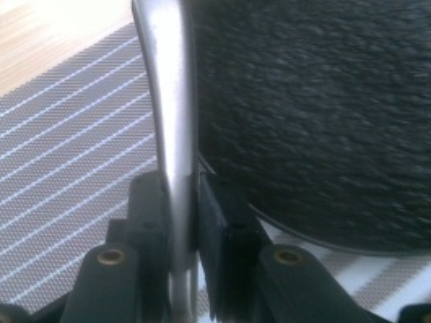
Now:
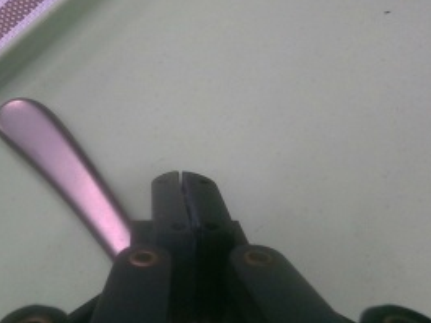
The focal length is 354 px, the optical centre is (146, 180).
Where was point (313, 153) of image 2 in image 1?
out of view
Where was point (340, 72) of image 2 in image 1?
out of view
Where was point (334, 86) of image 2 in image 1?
out of view
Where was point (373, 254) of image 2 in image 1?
out of view
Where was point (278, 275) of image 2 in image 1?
on the gripper
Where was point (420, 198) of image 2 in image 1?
out of view
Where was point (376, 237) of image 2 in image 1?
out of view
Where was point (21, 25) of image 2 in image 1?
out of view
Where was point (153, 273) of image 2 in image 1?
on the gripper
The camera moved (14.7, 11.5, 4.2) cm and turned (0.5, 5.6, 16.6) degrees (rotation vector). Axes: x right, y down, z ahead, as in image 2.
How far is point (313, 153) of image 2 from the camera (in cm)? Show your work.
Same point in image 1: out of view, so can't triangulate
Estimated depth ≈ 12.2 cm
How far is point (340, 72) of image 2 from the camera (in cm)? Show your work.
Same point in image 1: out of view, so can't triangulate
Estimated depth ≈ 13.1 cm
